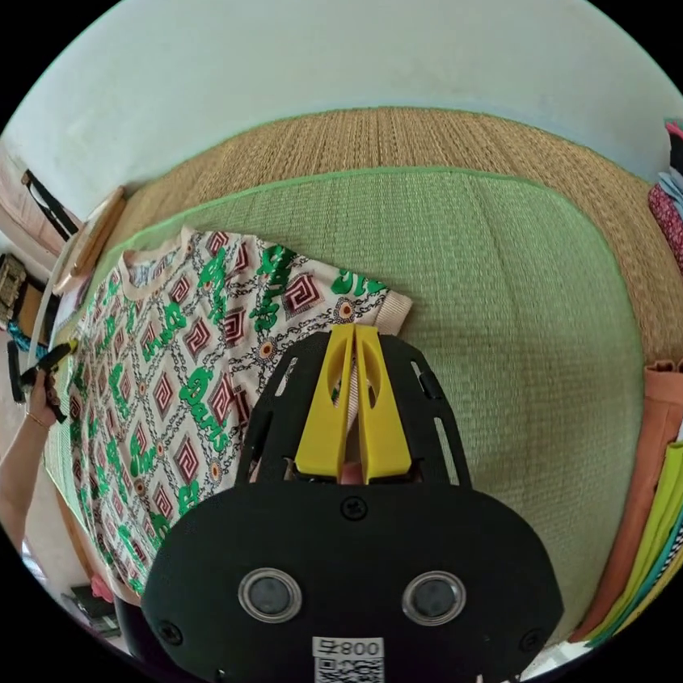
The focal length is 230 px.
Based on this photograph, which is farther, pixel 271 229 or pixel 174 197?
pixel 174 197

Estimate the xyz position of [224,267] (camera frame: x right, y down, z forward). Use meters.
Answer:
(-0.156, -0.096, 0.269)

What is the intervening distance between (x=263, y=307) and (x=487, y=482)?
10.90 inches

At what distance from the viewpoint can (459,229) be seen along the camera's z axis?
0.711 ft

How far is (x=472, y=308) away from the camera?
0.192 metres

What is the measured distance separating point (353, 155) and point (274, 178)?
0.444ft

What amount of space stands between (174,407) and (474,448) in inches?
12.85

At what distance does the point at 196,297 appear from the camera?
26.9 centimetres

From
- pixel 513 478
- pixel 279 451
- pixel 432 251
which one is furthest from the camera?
pixel 432 251

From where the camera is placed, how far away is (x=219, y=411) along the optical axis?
8.26 inches

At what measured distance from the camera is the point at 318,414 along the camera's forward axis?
0.245ft

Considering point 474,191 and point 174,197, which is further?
point 174,197

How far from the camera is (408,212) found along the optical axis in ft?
0.777

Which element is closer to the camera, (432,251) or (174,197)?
(432,251)

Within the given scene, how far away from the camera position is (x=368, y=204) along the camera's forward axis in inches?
9.95

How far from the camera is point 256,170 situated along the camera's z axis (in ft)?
1.081

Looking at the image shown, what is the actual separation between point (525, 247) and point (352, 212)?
8.42 inches

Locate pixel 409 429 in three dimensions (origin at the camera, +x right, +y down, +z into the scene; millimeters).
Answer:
(22, 29, 69)

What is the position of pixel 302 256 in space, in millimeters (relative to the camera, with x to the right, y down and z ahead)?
(-44, -96, 244)

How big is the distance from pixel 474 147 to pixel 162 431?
24.78 inches

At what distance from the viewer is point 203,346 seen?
244mm

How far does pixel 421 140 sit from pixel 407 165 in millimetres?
91

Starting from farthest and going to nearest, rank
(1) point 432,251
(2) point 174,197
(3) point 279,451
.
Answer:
(2) point 174,197, (1) point 432,251, (3) point 279,451
